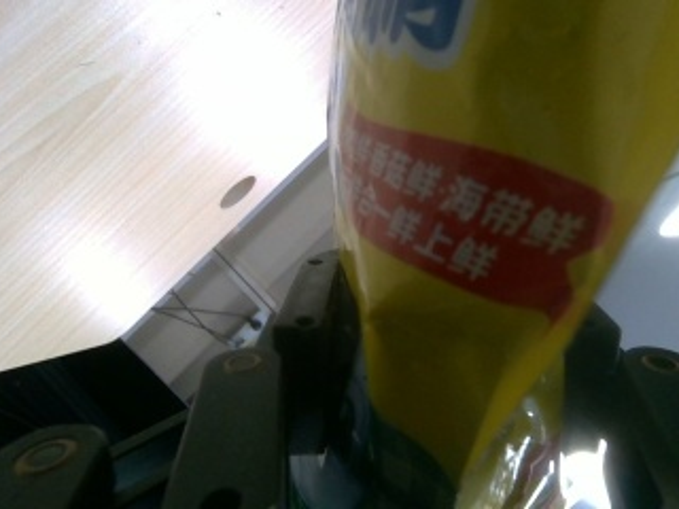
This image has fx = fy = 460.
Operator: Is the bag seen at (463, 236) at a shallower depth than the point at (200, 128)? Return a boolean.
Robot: true
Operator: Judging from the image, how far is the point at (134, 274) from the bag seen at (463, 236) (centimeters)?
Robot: 52.5 cm
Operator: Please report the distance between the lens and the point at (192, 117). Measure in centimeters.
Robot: 35.3 cm
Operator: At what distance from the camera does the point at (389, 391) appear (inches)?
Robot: 2.4 in
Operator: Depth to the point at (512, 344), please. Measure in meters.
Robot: 0.056 m
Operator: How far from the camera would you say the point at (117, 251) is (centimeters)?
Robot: 45.1 cm
